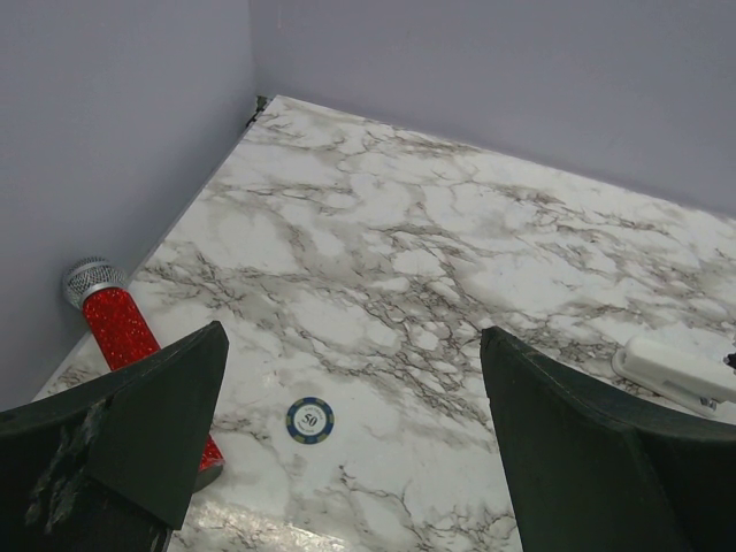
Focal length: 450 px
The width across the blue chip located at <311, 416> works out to 0.039 metres.
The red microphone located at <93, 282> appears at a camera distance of 0.382 metres.
